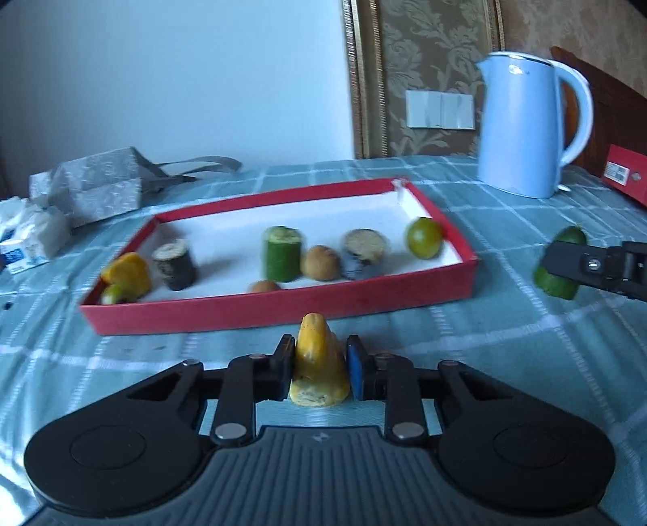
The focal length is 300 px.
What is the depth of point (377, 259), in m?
0.222
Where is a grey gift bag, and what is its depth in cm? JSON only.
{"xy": [101, 190], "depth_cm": 43.5}
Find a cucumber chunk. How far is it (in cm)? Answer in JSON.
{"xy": [282, 254], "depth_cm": 24.0}
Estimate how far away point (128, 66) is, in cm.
54.8
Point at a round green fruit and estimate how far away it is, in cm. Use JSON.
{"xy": [423, 238], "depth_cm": 24.2}
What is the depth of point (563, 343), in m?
0.160
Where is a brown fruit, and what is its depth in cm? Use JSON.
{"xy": [322, 263], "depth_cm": 23.4}
